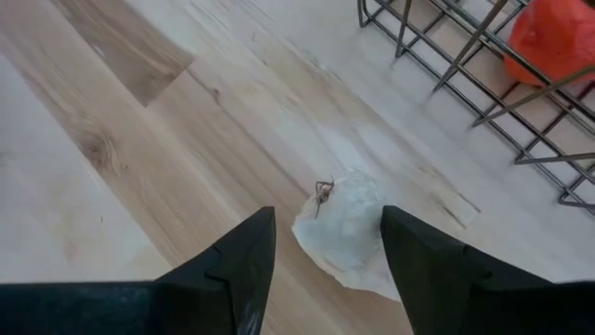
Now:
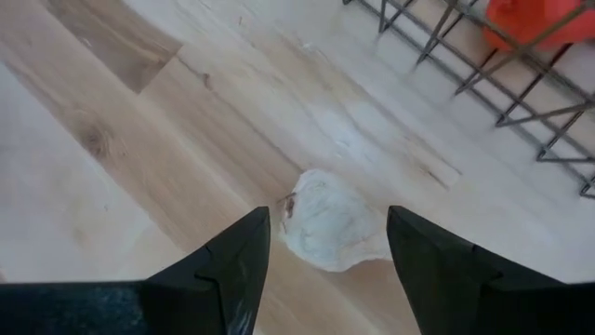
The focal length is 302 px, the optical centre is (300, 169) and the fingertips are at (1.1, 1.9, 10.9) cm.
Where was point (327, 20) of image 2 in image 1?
[344, 43]
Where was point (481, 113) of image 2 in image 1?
[499, 147]
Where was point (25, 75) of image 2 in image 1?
[35, 81]
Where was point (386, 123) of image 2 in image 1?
[400, 152]
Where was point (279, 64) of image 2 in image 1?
[292, 84]
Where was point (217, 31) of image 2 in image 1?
[230, 47]
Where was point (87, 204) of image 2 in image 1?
[83, 215]
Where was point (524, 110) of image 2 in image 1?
[548, 148]
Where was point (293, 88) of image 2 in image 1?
[305, 110]
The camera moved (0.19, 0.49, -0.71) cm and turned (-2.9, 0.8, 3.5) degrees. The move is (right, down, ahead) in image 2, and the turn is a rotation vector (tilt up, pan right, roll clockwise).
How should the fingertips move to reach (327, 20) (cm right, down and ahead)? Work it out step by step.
Match in image 1: (344, 43)
Lens distortion: small
With the camera's turn undone = (344, 43) rotated by (2.9, -0.8, -3.5) degrees = (332, 23)
Parallax in x = 332 − 327 = 5 px, too small to triangulate
Depth ≈ 16.6 cm
Right of the camera = (x − centre x) × depth / focal length = (327 − 300) × 16.6 / 302 = 1.5 cm
Down from the camera = (y − centre y) × depth / focal length = (20 − 169) × 16.6 / 302 = -8.2 cm
Offset = (right, down, depth) − fingertips = (1.5, -8.2, 16.6) − (1.1, 1.9, 10.9) = (0.4, -10.1, 5.7) cm
Is that point where the fingertips would close? no
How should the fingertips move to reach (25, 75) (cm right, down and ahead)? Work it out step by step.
Match in image 1: (35, 81)
Lens distortion: small
With the camera's turn undone = (35, 81) rotated by (2.9, -0.8, -3.5) degrees = (18, 80)
Parallax in x = 18 − 25 = -7 px, too small to triangulate
Depth ≈ 18.6 cm
Right of the camera ≈ -17.1 cm
Down from the camera ≈ -5.8 cm
Offset = (right, down, depth) − fingertips = (-17.1, -5.8, 18.6) − (1.1, 1.9, 10.9) = (-18.2, -7.7, 7.7) cm
Is that point where the fingertips would close? no
